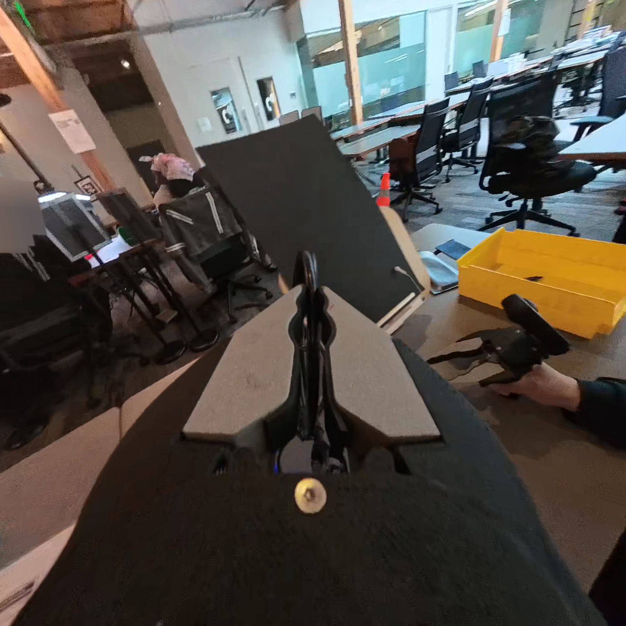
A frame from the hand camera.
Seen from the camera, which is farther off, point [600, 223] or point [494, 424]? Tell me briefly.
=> When point [600, 223] and point [494, 424] are compared by camera distance, the farther is point [600, 223].
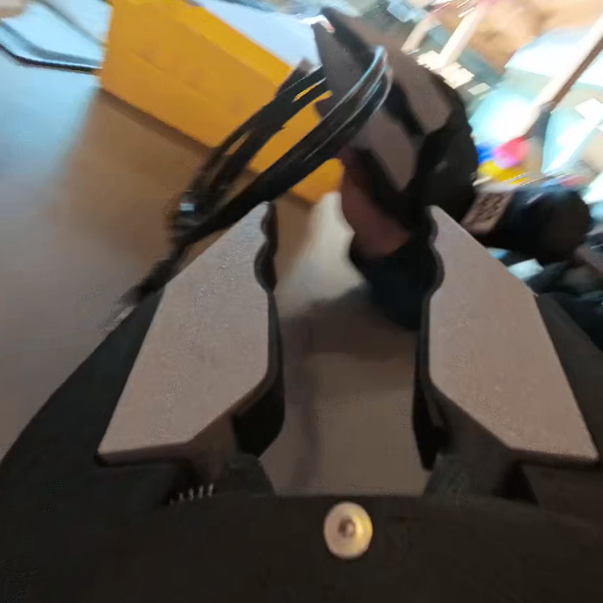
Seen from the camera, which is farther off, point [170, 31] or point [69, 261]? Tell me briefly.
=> When point [170, 31] and point [69, 261] are compared by camera distance, the farther is point [170, 31].
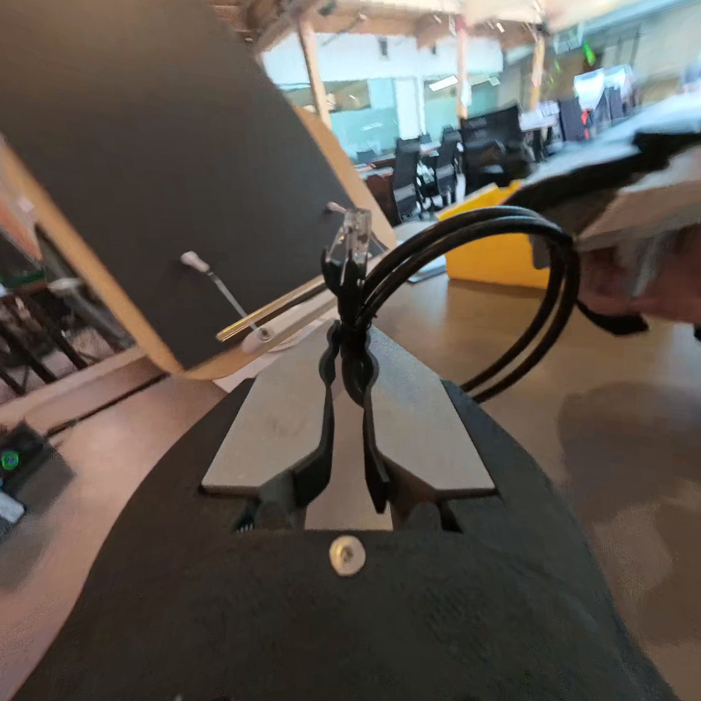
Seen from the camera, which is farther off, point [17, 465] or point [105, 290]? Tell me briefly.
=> When point [17, 465] and point [105, 290] are compared by camera distance, the farther is point [17, 465].
